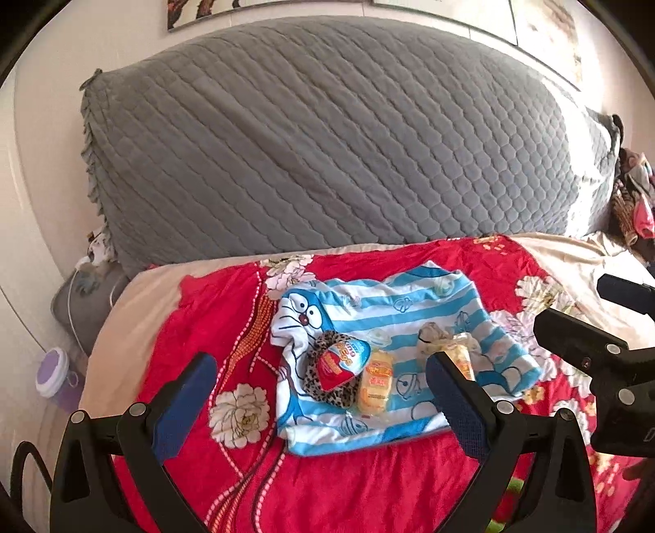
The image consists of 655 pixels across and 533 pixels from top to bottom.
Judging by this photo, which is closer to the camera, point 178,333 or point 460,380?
point 460,380

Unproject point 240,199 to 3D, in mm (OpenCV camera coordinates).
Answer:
(-187, -182, 525)

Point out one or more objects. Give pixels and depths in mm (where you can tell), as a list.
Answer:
- purple-lidded cup (55,373)
- large grey quilted headboard cushion (348,144): 488 mm
- blue-and-white striped cartoon cloth (414,312): 398 mm
- leopard-print scrunchie (324,394): 305 mm
- yellow rice-cake packet (375,388): 282 mm
- red-and-blue egg-shaped toy package (342,363): 284 mm

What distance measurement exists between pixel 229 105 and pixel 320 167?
24.8cm

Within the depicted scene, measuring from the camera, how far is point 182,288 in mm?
477

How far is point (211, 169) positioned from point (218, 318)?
1.071 ft

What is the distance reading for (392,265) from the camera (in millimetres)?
489

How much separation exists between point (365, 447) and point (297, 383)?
0.121 m

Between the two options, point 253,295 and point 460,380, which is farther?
point 253,295

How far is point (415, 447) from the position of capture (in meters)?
0.242

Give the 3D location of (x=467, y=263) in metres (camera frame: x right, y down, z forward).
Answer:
(0.296, -0.038, 0.466)

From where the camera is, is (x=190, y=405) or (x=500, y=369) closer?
(x=190, y=405)

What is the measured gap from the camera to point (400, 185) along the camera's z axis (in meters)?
0.543

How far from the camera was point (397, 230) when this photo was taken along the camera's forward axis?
59.5 cm

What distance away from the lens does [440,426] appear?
22.7 centimetres

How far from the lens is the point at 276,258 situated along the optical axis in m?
0.525

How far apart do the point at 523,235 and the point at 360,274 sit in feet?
1.950

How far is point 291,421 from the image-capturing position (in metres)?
0.257
